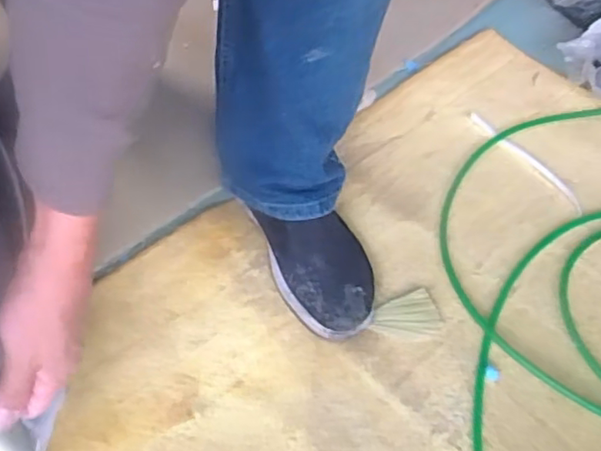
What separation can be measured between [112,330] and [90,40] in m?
0.40

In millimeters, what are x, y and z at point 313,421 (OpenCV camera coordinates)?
(13, 193, 601)

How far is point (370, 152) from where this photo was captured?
2.777ft

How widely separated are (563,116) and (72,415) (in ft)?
2.73

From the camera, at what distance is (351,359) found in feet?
2.14

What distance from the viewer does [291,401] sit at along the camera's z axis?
0.61 meters

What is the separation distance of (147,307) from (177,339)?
53 mm

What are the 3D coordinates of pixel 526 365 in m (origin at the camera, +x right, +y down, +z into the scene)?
(0.236, 0.146, 0.644)

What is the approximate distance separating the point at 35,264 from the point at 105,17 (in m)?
0.18

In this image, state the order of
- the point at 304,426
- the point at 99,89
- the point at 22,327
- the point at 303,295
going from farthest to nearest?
the point at 303,295, the point at 304,426, the point at 22,327, the point at 99,89

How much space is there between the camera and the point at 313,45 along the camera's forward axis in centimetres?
51.9

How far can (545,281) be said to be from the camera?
2.402 feet

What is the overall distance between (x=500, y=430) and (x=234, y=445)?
26.0cm

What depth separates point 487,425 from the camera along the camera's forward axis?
23.87 inches

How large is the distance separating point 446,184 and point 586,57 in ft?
1.20

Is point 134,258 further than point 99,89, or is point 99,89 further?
point 134,258

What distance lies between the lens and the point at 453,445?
0.59 metres

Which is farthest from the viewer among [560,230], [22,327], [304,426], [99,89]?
[560,230]

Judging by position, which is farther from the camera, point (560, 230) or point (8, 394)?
point (560, 230)

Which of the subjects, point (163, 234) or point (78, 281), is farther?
point (163, 234)

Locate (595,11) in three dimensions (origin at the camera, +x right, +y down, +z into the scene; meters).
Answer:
(0.536, -0.388, 1.126)

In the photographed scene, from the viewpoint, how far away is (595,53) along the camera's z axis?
1.01m

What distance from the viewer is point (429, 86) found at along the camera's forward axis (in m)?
0.97
